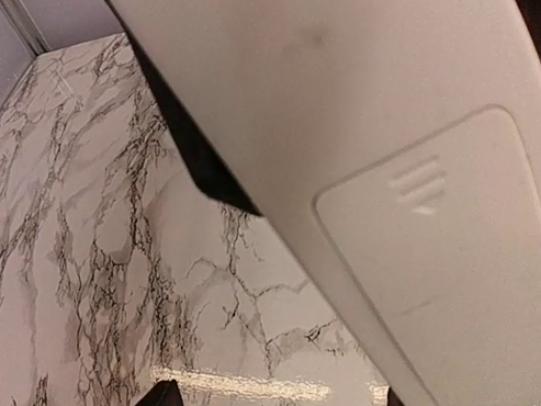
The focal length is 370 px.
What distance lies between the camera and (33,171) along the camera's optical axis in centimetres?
44.0

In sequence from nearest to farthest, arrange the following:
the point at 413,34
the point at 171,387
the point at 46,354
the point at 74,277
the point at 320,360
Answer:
the point at 413,34, the point at 171,387, the point at 320,360, the point at 46,354, the point at 74,277

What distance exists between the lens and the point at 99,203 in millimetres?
388

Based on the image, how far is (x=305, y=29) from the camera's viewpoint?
30mm

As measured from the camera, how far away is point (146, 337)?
0.990 ft

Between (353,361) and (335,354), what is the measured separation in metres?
0.016

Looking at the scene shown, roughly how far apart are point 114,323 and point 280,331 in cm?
15.6

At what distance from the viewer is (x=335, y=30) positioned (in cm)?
3.0

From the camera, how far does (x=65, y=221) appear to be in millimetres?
385

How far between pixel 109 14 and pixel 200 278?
22.30 inches

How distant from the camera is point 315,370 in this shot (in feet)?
0.874

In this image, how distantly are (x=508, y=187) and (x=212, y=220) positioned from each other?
0.330 metres

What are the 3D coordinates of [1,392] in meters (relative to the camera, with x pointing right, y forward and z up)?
(-0.288, 0.288, -0.200)

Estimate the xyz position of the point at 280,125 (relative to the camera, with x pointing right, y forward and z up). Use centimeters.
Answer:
(0.1, 3.5, 0.7)

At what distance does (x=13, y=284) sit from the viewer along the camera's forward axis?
13.89 inches

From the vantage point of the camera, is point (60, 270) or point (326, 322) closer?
point (326, 322)

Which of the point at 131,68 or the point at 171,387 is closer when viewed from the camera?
the point at 171,387

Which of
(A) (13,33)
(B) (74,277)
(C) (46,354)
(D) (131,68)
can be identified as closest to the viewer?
(C) (46,354)

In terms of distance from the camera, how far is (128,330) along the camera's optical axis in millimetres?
307

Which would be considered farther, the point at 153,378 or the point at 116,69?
the point at 116,69

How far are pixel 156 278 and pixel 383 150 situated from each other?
326 millimetres

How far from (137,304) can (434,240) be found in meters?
0.327

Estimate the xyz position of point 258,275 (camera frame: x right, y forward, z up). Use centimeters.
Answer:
(-1.0, 31.6, -6.3)
